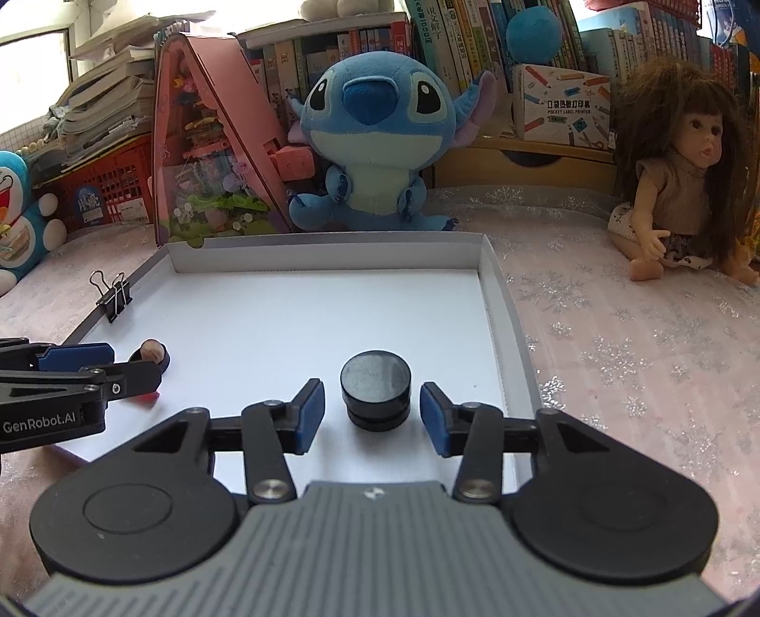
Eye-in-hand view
1. If this photo were mirrored horizontally, would the black round cap @ column 375, row 380 appear to the left or right of the black binder clip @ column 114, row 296?
left
2. Nudge the black round cap @ column 375, row 380 a little leftward in the picture: are the black binder clip and the black round cap @ column 375, row 380 then closer together or further apart?
closer together
3. Pulled directly away from the camera, would the black binder clip lead the way ahead of the black round cap @ column 375, row 380?
yes
